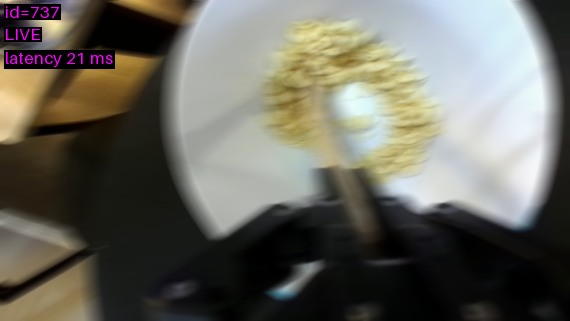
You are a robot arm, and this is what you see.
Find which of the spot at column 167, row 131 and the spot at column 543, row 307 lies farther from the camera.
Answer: spot at column 167, row 131
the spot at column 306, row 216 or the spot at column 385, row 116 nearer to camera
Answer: spot at column 306, row 216
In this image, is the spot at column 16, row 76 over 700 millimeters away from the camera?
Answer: Nope.
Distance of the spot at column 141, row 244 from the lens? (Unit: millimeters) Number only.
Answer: 510
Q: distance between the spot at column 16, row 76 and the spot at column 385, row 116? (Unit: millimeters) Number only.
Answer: 517
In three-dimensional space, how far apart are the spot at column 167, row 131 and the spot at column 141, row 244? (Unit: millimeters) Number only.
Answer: 190
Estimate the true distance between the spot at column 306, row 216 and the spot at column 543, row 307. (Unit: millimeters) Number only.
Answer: 76
